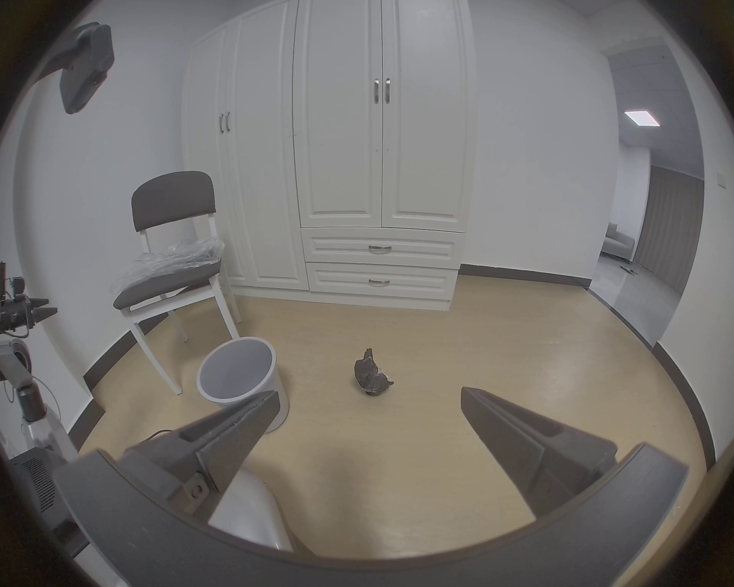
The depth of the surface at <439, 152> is 0.69 m.
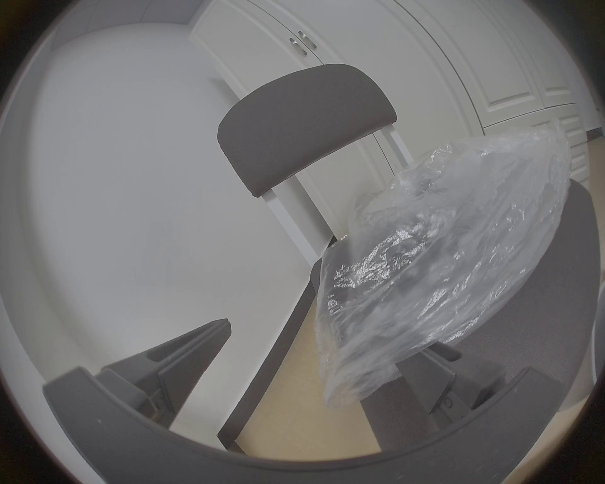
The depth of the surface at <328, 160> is 0.65 m.
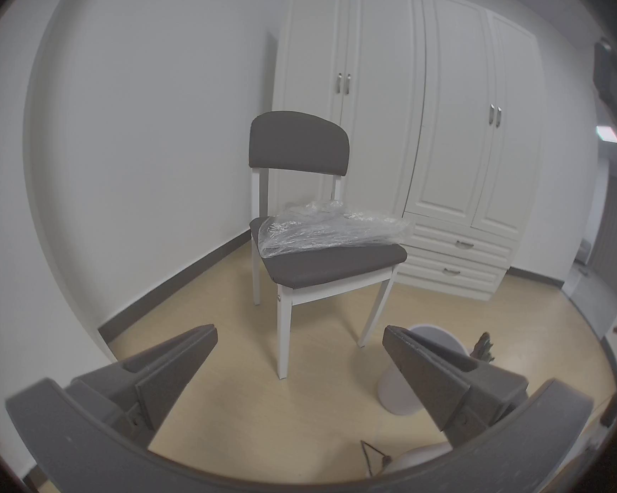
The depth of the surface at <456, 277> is 0.94 m.
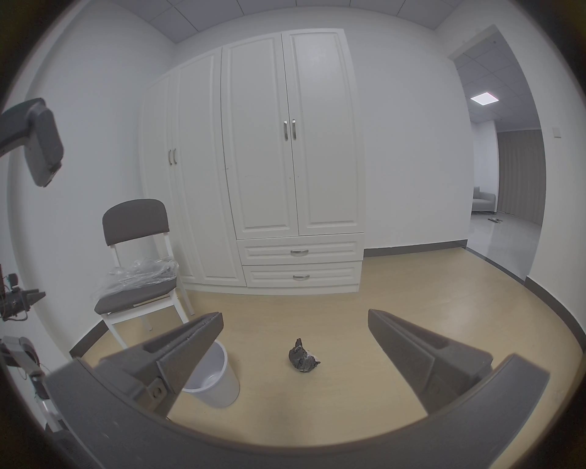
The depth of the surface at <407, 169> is 1.24 m.
